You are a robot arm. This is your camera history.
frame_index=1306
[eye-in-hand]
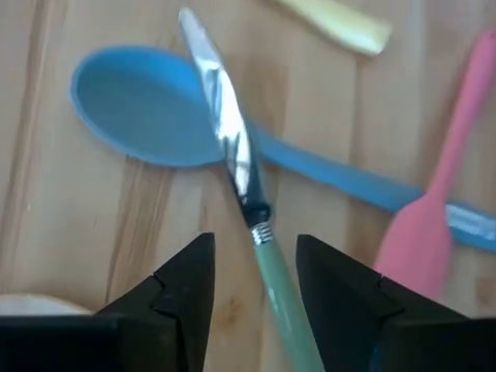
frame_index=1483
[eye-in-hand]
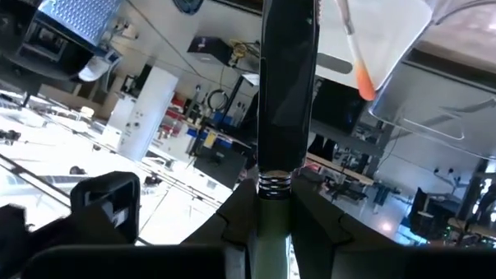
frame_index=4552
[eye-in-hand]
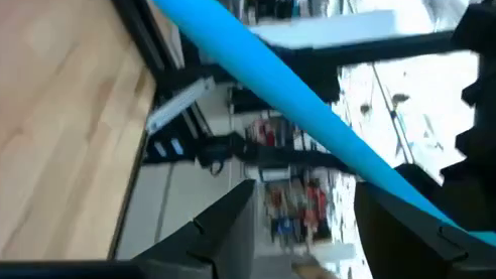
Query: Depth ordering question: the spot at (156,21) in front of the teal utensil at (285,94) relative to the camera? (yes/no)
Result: No.
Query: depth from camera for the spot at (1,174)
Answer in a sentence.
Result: The depth is 29.6 centimetres.
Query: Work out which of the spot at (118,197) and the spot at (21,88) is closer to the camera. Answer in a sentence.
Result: I'd say the spot at (21,88).
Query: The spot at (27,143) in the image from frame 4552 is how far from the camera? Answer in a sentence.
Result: That's 32.6 centimetres.
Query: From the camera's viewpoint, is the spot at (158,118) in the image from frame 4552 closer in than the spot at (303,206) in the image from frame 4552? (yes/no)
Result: Yes.
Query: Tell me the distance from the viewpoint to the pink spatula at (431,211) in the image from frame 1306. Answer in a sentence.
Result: Its depth is about 18.9 centimetres.
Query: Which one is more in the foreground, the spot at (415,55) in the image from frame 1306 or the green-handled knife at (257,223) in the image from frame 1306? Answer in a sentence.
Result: That's the green-handled knife at (257,223) in the image from frame 1306.
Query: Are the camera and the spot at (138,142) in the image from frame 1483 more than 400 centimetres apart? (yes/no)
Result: Yes.
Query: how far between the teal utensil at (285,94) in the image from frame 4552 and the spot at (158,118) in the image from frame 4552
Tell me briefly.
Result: Looks like 51.8 centimetres.
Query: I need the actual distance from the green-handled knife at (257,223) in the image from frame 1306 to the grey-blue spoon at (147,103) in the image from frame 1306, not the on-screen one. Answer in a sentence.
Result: My estimate is 8.3 centimetres.
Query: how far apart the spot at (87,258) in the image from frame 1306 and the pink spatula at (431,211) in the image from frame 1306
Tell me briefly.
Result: Just about 18.7 centimetres.
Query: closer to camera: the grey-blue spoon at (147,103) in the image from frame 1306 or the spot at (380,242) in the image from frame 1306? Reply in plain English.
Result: The grey-blue spoon at (147,103) in the image from frame 1306, it seems.
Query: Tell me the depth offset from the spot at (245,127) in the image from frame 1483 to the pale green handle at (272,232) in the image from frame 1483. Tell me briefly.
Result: Roughly -347.1 centimetres.
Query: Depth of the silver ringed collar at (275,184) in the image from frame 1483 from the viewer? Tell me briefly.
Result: 9.2 centimetres, roughly.
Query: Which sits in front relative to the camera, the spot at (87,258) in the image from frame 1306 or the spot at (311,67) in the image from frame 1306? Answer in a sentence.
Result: That's the spot at (87,258) in the image from frame 1306.
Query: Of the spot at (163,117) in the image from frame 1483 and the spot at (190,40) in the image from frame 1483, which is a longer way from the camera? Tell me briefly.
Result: the spot at (163,117) in the image from frame 1483
